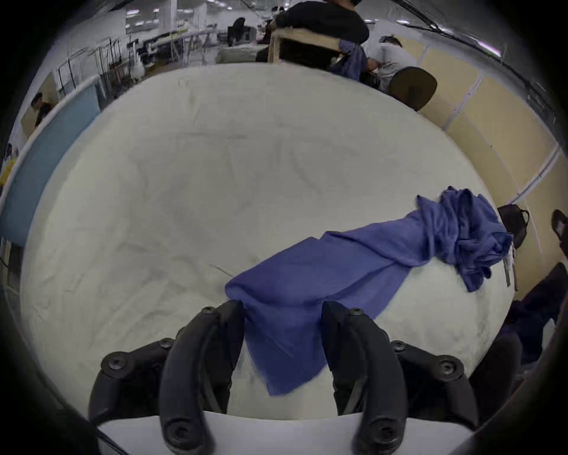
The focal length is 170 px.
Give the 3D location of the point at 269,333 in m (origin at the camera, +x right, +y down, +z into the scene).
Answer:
(-0.012, 0.083, 0.117)

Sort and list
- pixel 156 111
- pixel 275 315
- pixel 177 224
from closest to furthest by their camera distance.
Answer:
pixel 275 315, pixel 177 224, pixel 156 111

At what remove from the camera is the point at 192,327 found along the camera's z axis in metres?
0.068

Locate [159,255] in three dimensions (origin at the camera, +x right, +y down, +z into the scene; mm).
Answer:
(-117, 25, 129)

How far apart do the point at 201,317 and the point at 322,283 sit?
10.0cm

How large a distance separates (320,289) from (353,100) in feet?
1.738

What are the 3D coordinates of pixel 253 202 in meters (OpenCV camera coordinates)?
(-0.032, -0.026, 0.169)

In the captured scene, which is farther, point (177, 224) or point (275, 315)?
point (177, 224)

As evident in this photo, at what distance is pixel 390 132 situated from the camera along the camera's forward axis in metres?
0.321

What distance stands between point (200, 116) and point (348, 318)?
348mm

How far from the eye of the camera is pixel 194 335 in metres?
0.062

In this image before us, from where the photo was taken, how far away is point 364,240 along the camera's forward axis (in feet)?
0.546

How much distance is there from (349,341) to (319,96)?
1.588ft

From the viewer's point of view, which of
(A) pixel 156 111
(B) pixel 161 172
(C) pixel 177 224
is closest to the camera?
(C) pixel 177 224

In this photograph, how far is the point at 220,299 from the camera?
0.406 ft

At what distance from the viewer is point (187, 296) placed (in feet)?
0.391

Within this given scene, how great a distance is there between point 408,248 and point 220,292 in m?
0.210

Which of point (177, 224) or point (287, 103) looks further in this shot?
point (287, 103)

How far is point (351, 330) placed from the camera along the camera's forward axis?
0.239ft

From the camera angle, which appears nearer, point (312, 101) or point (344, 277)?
point (344, 277)

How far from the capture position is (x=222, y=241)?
0.480ft

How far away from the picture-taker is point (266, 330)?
0.387 feet

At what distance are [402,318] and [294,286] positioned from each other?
126 millimetres
